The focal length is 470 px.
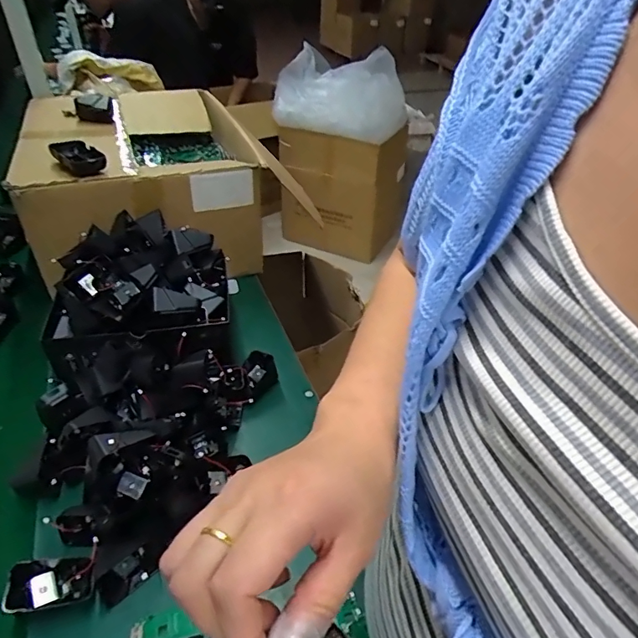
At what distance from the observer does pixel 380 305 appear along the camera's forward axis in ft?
1.132

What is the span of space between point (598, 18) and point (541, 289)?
96 mm

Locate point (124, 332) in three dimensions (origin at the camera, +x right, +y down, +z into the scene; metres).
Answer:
(-0.253, 0.018, 0.606)

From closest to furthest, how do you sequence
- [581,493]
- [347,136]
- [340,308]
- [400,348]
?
1. [581,493]
2. [400,348]
3. [340,308]
4. [347,136]

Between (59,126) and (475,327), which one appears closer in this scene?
(475,327)

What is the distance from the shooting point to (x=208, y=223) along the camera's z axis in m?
0.770

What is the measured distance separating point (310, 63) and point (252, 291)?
1.737 m

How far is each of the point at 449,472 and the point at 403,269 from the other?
0.565 ft

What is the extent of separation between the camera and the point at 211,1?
2.029 meters

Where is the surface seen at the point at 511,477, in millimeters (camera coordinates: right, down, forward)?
(75, 62, 181)

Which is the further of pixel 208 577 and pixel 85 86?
pixel 85 86

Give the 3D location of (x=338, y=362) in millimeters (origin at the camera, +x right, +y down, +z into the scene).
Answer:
(42, 93, 1005)

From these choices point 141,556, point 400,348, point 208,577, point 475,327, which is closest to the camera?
point 208,577

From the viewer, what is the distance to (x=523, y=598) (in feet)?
0.579

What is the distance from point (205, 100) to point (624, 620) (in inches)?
45.83

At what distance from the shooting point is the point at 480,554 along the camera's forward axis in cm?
19.5

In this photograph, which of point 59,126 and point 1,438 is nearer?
point 1,438

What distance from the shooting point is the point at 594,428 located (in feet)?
0.517

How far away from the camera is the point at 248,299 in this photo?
2.768 ft

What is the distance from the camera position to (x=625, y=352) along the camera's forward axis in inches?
5.82

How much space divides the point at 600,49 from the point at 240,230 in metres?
0.693

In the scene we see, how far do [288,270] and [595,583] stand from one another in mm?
1139

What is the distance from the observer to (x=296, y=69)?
2091 mm
